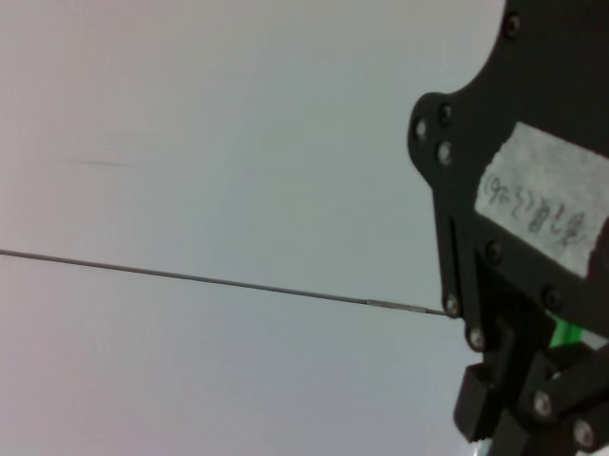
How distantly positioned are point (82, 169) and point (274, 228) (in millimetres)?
161

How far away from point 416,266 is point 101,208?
252 millimetres

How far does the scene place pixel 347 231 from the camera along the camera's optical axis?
458mm

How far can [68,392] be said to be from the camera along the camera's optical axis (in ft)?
1.43

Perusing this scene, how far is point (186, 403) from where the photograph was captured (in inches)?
17.06

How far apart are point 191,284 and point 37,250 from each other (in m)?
0.12

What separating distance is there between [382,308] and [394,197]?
9.0 cm

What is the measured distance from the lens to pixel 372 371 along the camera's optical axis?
0.44 meters

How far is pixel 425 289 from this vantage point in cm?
45.0

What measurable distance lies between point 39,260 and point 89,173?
0.08m

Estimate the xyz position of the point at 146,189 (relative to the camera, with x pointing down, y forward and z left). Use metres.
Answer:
(-0.033, 0.464, 0.121)

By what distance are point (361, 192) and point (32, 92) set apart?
0.28 m

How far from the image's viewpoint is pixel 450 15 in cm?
50.6

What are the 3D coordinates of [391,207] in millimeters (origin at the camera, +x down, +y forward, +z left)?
(-18, 463, -75)

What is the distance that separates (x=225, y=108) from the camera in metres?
0.48

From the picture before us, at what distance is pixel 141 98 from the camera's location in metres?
0.48

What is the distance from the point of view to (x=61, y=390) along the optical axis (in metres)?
0.43

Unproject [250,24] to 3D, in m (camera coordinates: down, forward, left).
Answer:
(-0.176, 0.496, 0.040)
